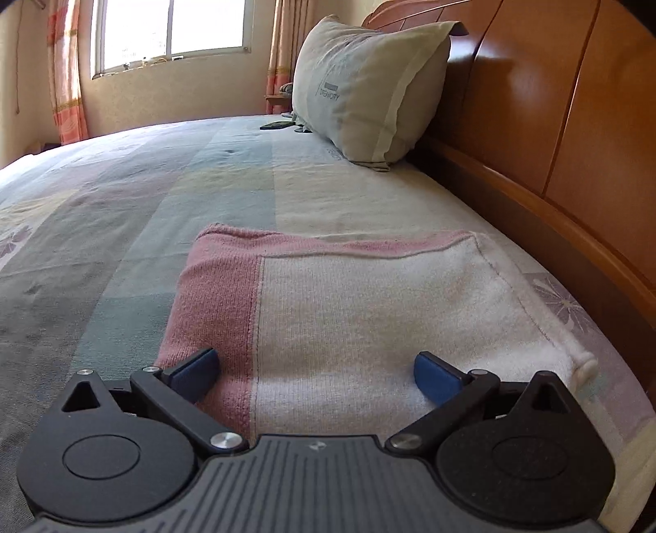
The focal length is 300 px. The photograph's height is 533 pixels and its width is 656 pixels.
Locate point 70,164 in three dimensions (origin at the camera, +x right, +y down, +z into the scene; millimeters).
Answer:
(-746, -353, 649)

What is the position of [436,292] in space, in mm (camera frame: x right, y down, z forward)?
(74, 7, 182)

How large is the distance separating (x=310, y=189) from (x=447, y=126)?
1.114ft

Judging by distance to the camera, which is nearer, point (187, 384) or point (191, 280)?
point (187, 384)

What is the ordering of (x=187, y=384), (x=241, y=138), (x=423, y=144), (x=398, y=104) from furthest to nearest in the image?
(x=241, y=138) → (x=423, y=144) → (x=398, y=104) → (x=187, y=384)

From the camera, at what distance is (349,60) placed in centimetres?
52.2

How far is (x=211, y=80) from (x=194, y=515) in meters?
2.59

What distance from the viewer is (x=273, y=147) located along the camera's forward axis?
2.116ft

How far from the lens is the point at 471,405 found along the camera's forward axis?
6.7 cm

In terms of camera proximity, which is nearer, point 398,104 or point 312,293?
point 312,293

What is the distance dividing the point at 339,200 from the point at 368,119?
239 millimetres

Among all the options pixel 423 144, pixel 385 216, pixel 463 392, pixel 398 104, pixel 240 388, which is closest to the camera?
pixel 463 392

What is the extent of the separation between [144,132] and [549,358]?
4.532 ft

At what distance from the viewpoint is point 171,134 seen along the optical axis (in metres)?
0.90

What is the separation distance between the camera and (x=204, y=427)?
6.0 cm

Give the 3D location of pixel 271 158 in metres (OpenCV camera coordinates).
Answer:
(-0.091, -0.242, 0.568)

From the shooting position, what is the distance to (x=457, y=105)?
0.48 m

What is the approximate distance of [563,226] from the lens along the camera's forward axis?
0.28 metres

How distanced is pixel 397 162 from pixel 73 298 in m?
0.61

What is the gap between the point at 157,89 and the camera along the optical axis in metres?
1.84

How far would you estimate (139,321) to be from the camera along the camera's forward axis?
21.1 cm

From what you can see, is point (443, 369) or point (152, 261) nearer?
point (443, 369)

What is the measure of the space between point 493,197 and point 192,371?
476mm
